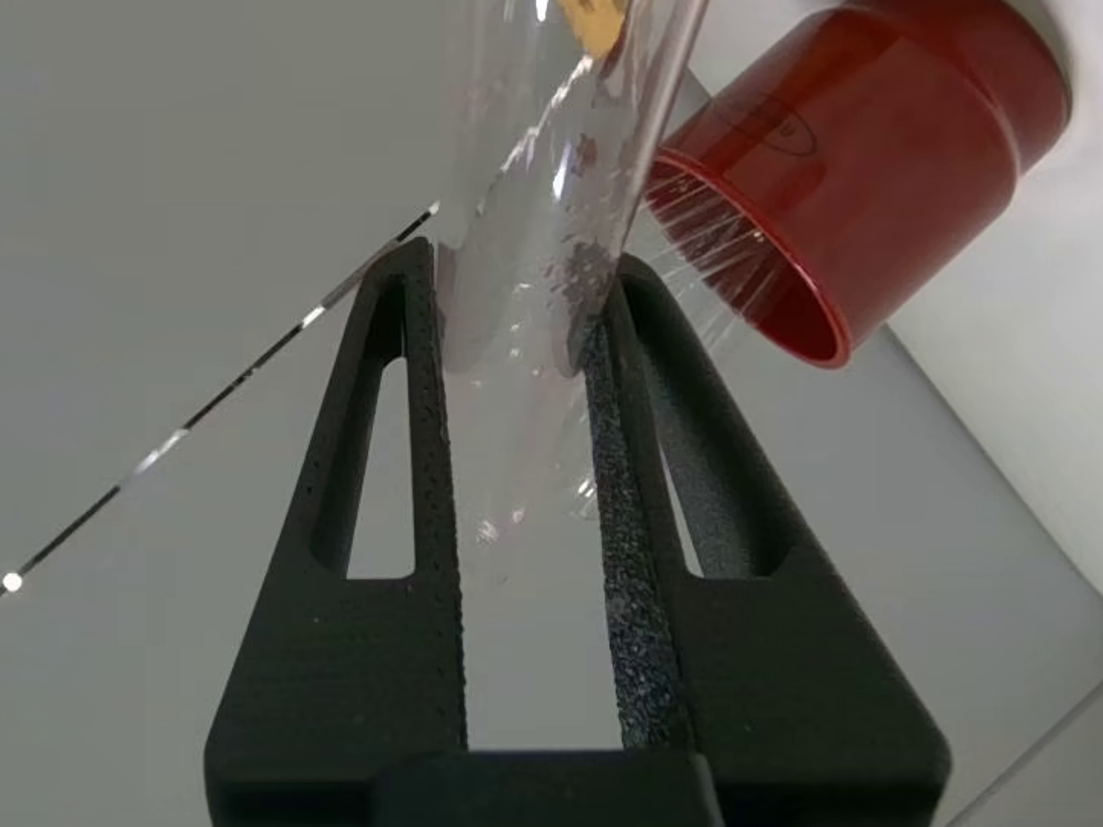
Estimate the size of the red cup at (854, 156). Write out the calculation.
Physical span ≈ 11.0 cm
Edges: (717, 288), (1009, 8)
Span in the image = √((1009 − 717)² + (288 − 8)²) = 405 px
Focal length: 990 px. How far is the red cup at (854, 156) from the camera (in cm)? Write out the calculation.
Distance = focal length × physical span / span in the image = 990 × 11.0 / 405 = 26.9 cm
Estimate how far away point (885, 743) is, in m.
0.07
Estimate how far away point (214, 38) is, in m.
0.43
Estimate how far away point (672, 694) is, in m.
0.07
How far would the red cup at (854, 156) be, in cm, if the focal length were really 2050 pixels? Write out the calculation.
Distance = focal length × physical span / span in the image = 2050 × 11.0 / 405 = 55.7 cm
